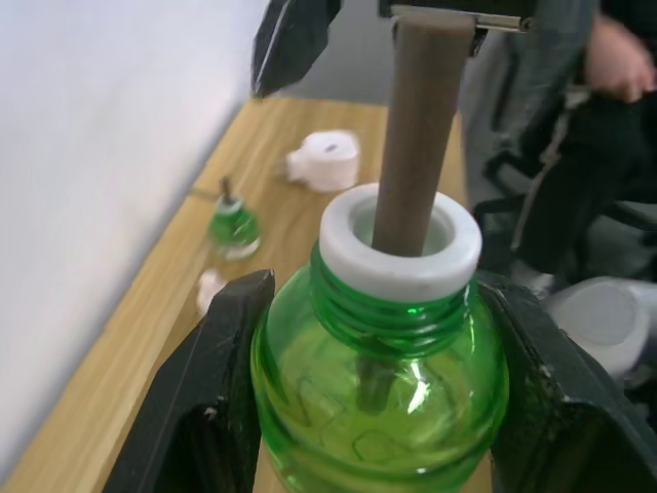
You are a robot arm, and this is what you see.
Distance of the mosquito repellent heater at [324, 160] from the lens? A rough figure will do.
391 mm
Is the surface at [88, 462] nearer to the point the photo was taken from than the surface at [403, 254]?
no
Could you estimate how far the surface at [224, 307] is from the camera? A rough figure will do.
76 mm
How far away does the surface at [624, 315] sit from the point where this was shot? A rough figure will do.
307 mm
I need the actual distance from the surface at [624, 315] to the mosquito repellent heater at [324, 160], not the on-screen one. A rough figure will do.
278 mm
